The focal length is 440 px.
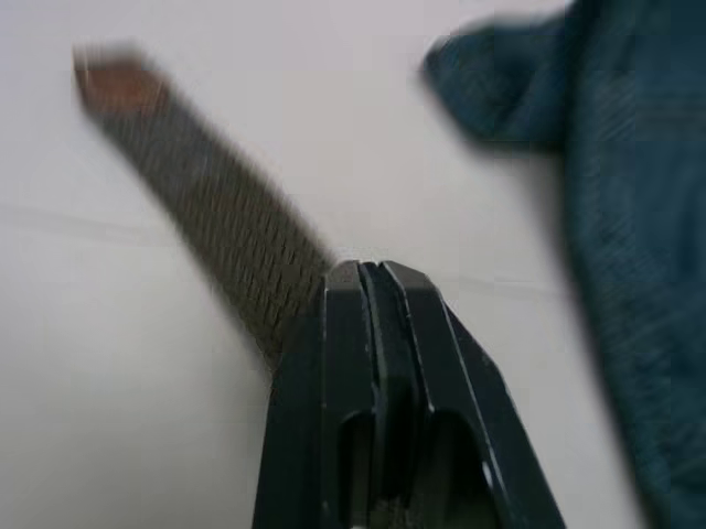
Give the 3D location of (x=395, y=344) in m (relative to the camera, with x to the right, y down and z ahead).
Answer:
(0.006, 0.012, 0.064)

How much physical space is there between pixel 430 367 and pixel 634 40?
0.15 meters

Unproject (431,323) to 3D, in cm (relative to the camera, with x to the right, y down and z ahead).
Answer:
(1.2, 0.9, 6.6)

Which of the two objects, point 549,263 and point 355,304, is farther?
point 549,263

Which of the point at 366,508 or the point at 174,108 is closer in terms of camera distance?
the point at 366,508

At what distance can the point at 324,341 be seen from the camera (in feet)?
0.20

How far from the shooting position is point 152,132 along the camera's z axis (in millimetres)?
136

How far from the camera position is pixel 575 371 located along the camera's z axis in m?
0.11

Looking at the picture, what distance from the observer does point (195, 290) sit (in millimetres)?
106

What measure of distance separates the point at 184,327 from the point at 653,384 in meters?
0.12

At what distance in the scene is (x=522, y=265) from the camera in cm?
12.2

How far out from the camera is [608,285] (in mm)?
126

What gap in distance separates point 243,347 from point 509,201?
0.294 ft

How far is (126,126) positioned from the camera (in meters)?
0.14

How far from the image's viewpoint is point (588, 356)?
4.39 inches

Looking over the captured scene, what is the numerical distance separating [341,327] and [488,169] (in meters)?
0.10

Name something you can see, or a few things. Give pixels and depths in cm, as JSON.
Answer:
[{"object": "braided belt", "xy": [211, 215], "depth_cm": 12.1}]

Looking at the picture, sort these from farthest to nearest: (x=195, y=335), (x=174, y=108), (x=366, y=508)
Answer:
1. (x=174, y=108)
2. (x=195, y=335)
3. (x=366, y=508)
